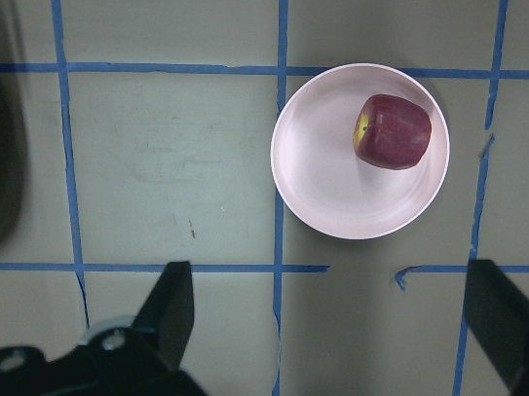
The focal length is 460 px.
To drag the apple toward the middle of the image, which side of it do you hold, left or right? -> left
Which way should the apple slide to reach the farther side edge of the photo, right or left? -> left
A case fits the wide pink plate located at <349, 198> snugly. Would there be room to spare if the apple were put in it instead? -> yes
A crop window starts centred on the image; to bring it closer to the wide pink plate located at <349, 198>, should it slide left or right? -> right
